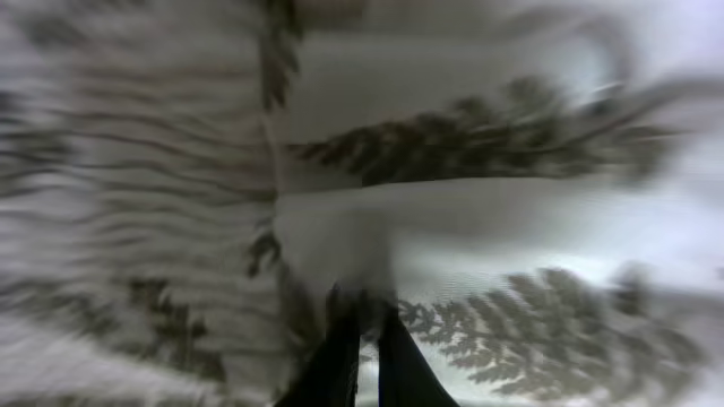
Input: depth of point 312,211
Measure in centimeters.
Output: 8.7 centimeters
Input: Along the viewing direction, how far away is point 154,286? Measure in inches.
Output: 3.4 inches
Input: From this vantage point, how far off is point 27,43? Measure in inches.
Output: 2.7 inches
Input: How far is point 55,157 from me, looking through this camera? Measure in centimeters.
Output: 7.5 centimeters
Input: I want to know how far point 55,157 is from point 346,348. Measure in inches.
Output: 2.8 inches
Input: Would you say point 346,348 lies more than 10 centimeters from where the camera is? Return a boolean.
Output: false
